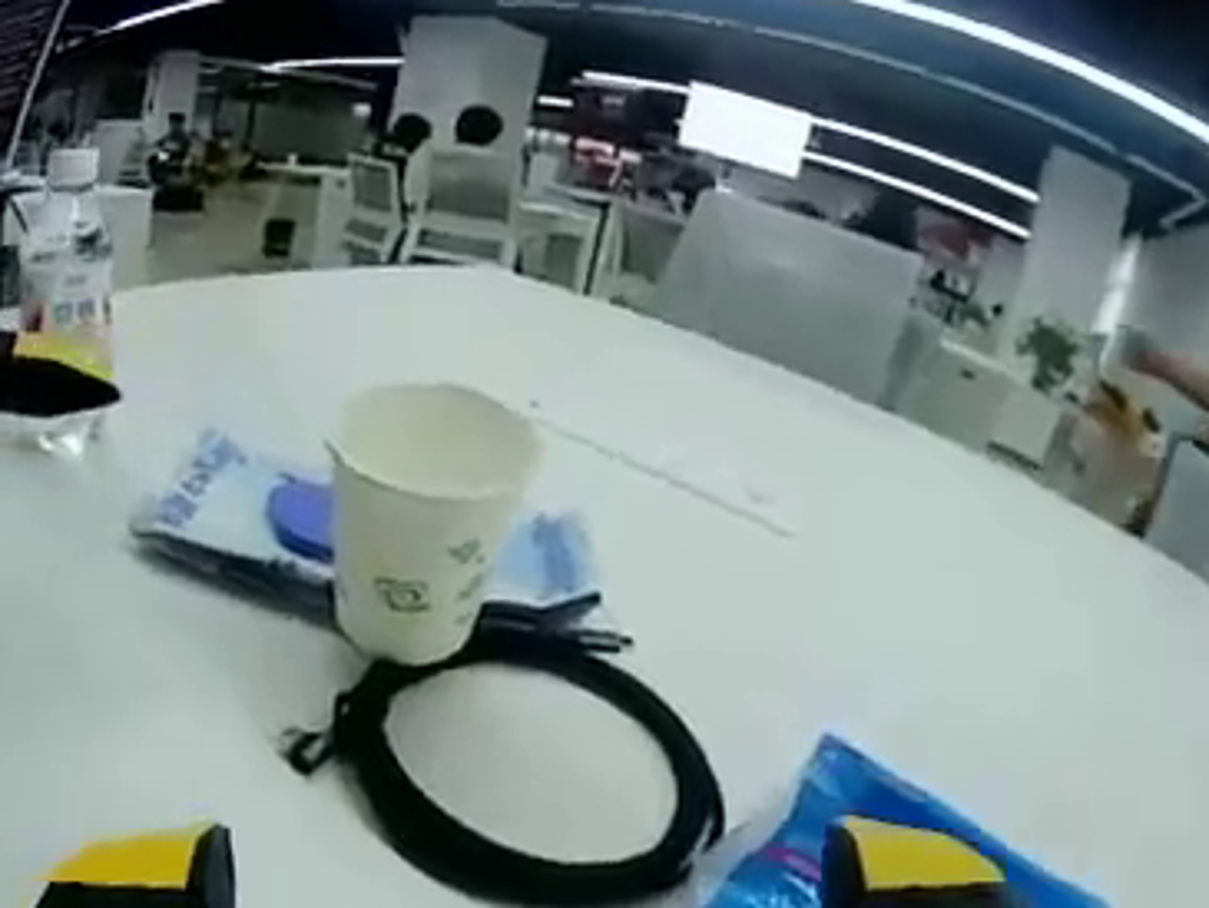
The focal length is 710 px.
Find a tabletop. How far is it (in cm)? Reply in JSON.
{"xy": [54, 710], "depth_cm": 20.6}
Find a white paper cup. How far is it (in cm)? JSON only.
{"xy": [428, 521], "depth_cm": 20.7}
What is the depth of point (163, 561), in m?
0.299
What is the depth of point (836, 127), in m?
3.944
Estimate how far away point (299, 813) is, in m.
0.203
